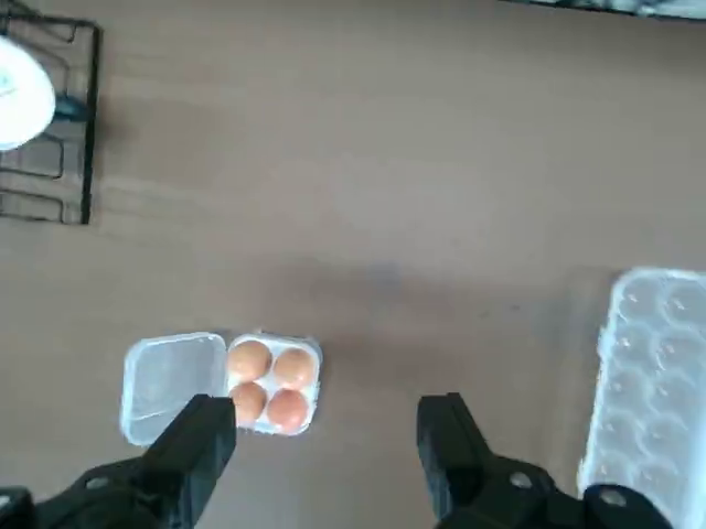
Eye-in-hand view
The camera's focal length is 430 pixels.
- How far from the camera would you say the eggs near (271, 381) is?
[A] 21.2 centimeters
[B] 46.6 centimeters
[C] 69.1 centimeters
[D] 31.5 centimeters
- B
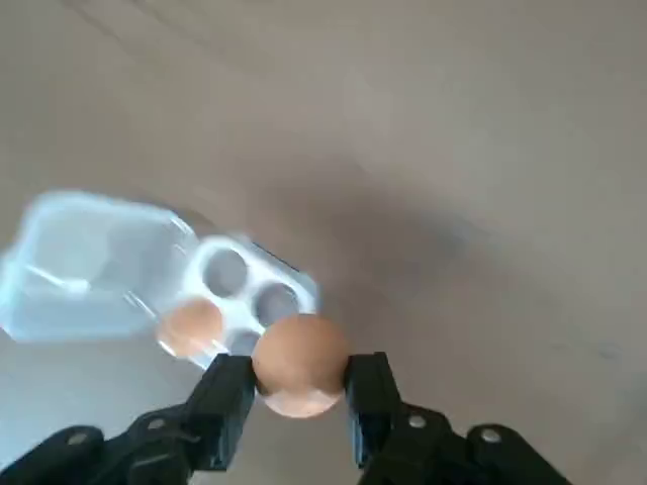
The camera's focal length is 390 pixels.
- How far from the camera would you say the small orange-brown oval egg near (298, 363) is?
[A] 2.5 centimeters
[B] 12.5 centimeters
[C] 4.3 centimeters
[D] 7.3 centimeters
- B
